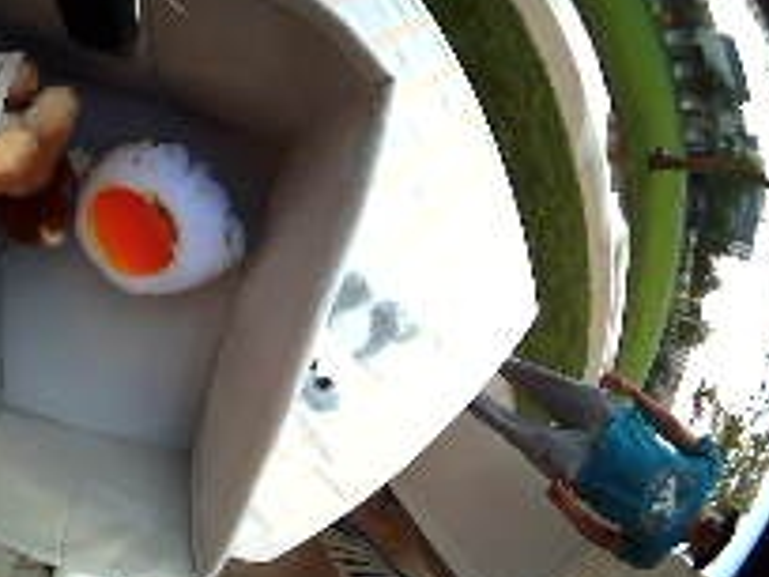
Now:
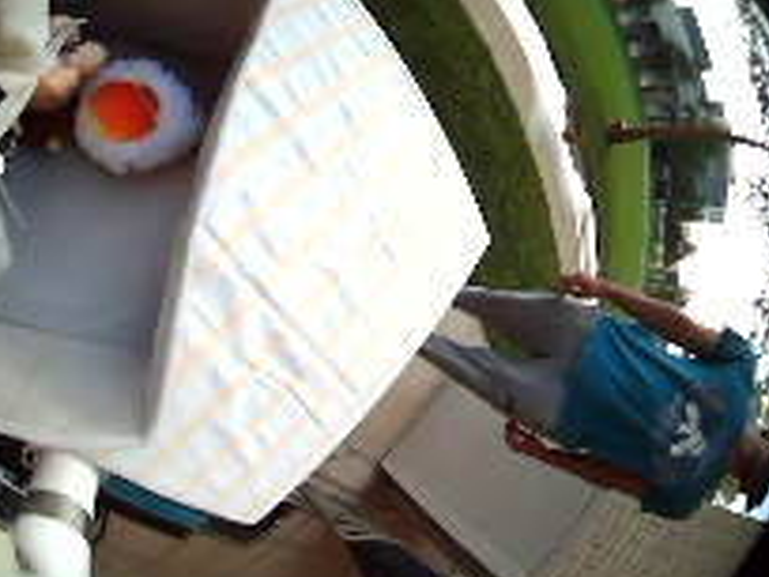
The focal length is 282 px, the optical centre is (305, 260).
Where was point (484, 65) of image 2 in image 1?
[540, 84]
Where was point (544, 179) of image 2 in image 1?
[586, 207]
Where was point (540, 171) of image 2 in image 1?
[584, 199]
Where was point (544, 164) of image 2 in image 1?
[588, 191]
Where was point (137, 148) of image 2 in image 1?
[154, 281]
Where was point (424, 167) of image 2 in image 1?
[490, 249]
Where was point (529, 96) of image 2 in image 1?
[580, 119]
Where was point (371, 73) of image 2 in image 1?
[449, 136]
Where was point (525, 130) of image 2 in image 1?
[573, 156]
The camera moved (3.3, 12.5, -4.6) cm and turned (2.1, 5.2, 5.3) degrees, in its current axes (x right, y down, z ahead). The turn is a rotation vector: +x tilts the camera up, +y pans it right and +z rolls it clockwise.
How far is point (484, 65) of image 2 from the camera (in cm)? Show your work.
Same point in image 1: (540, 84)
Lens distortion: too large to triangulate
Depth ≈ 151.2 cm
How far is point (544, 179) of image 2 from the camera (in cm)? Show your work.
Same point in image 1: (586, 207)
Lens distortion: too large to triangulate
Depth ≈ 200.2 cm
